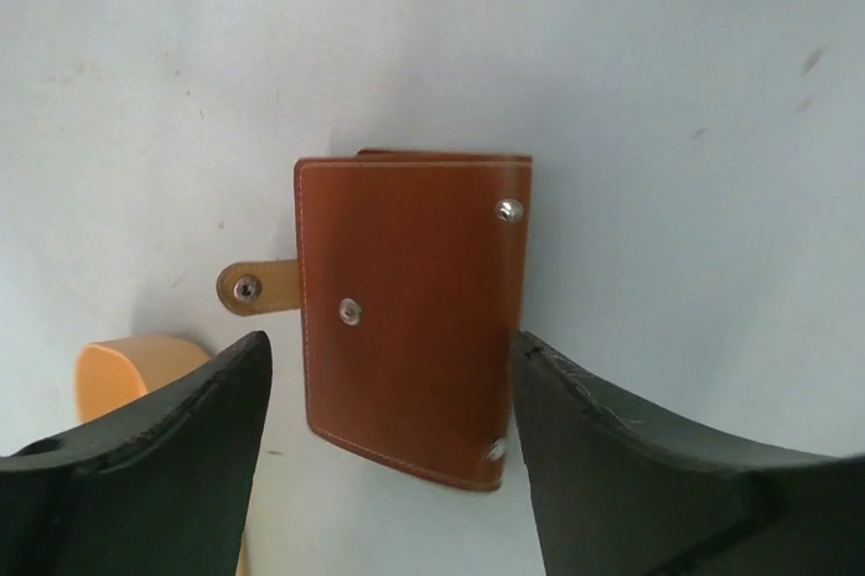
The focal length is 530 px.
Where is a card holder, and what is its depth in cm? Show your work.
Position in the image: (413, 316)
Endpoints: (355, 454), (381, 149)
Span in pixels = √((381 - 355)² + (454 - 149)²) = 306 px
Actual span ≈ 10.2 cm
Distance = focal length × actual span / span in pixels = 530 × 10.2 / 306 = 17.7 cm
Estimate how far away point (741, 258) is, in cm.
12.5
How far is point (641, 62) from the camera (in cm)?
13.4
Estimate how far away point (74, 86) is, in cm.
36.5
